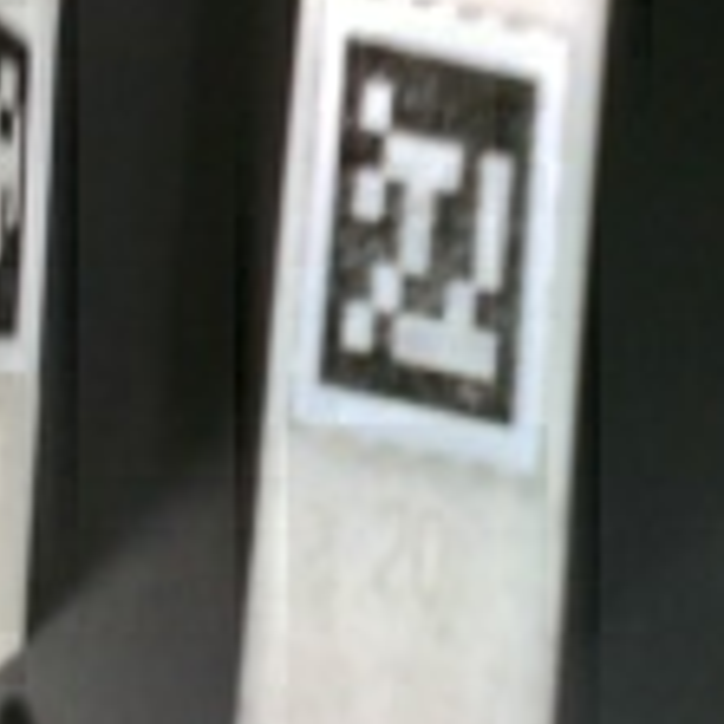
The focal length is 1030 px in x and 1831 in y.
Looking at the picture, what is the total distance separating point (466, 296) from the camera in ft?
0.34

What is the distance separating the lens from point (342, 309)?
10.3cm

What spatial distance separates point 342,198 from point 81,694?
0.181 ft

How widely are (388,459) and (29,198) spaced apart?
0.175 ft

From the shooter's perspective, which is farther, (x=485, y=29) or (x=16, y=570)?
(x=16, y=570)

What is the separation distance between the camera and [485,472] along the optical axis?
10.2 centimetres

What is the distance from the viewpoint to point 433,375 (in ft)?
0.34

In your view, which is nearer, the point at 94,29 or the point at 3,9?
the point at 3,9

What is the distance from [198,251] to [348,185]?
3.7 centimetres

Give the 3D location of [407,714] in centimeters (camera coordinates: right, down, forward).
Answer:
(0.4, 1.9, 10.1)

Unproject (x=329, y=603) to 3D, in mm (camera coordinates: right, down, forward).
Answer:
(-3, 13, 101)

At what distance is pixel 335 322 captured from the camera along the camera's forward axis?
103mm

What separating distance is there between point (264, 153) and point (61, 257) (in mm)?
27

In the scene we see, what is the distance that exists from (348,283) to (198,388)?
3.8 centimetres

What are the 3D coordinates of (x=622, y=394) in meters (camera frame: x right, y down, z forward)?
(0.034, 0.002, 0.134)

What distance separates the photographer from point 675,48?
0.14m

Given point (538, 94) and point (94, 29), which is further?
point (94, 29)

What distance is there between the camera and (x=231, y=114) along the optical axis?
135mm

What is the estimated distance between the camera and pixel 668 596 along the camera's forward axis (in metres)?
0.13

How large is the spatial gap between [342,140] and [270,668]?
0.099 feet

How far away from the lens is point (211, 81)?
0.14 metres
